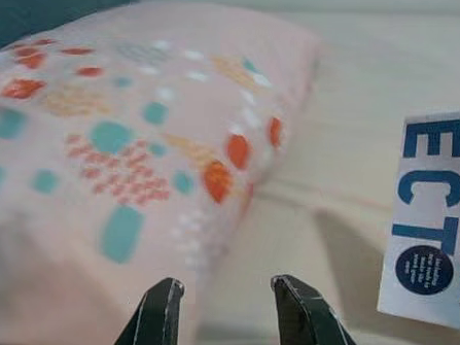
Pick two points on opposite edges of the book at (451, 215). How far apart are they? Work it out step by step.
Real size ≈ 14.3 cm
Opposite edges: (451, 112), (451, 326)
Size in pixels = 326 - 112 = 214 px
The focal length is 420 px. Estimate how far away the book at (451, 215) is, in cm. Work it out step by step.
Depth = focal length * real size / size in pixels = 420 * 14.3 / 214 = 28.1 cm
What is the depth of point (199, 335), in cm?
35.1
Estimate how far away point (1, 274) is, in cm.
26.0
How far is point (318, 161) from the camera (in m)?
0.483
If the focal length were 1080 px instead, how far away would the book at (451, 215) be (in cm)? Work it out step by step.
Depth = focal length * real size / size in pixels = 1080 * 14.3 / 214 = 72.2 cm
